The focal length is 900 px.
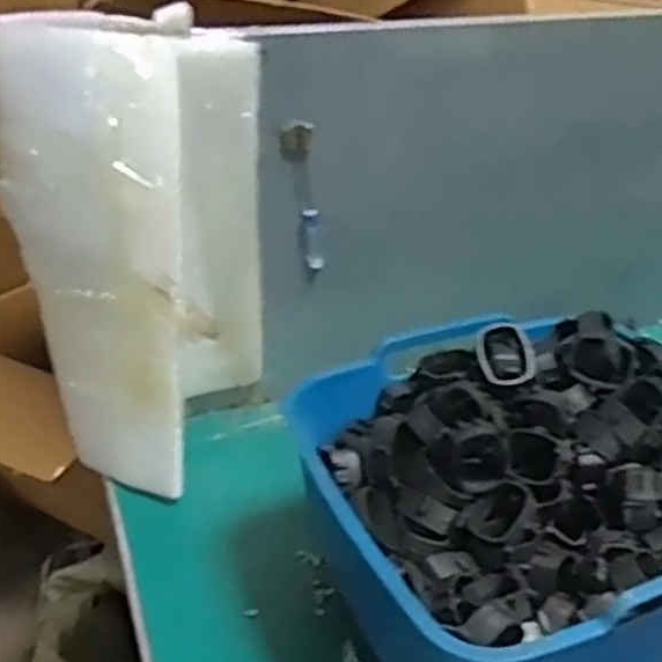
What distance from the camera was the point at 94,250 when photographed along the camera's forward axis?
0.703 meters

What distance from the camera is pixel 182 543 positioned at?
0.706m

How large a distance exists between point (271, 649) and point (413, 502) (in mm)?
141

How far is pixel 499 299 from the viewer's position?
91.2 cm

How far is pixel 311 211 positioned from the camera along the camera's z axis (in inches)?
31.35

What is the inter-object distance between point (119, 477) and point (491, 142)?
44.9 cm

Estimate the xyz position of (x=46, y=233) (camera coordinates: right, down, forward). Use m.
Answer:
(-0.213, -0.073, 0.717)

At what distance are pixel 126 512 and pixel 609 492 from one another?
384mm

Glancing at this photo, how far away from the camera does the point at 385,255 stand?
33.65 inches

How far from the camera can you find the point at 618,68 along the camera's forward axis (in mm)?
850

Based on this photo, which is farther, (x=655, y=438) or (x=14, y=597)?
(x=14, y=597)

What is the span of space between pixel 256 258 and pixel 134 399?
0.549 ft

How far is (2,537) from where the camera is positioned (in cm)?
169.4

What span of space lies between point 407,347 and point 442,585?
0.190m

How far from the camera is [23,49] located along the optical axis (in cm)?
67.7

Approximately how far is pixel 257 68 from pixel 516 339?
0.952 feet

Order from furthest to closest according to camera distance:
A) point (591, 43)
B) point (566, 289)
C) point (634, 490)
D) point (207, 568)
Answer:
1. point (566, 289)
2. point (591, 43)
3. point (207, 568)
4. point (634, 490)

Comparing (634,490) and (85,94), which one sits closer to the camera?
(634,490)

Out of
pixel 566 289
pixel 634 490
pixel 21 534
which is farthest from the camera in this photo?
pixel 21 534

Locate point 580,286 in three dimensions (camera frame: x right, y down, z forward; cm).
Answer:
(26.2, -4.7, 92.9)

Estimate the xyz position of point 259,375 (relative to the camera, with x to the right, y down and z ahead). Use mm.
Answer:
(-65, 42, 850)

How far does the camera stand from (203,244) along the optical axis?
0.771 m
